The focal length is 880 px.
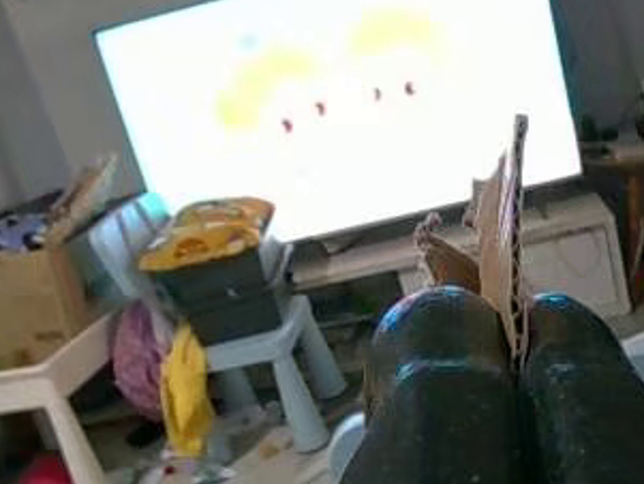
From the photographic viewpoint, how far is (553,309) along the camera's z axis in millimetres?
88

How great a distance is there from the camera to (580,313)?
86 mm

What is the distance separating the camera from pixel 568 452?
6.4 centimetres

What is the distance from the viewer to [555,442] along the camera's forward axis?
6.6 cm
